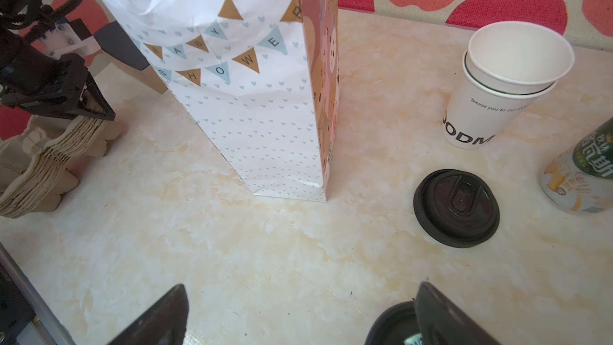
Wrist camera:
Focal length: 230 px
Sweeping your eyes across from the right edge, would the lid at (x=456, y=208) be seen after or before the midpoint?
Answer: Before
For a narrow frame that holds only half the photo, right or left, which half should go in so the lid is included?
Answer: Right
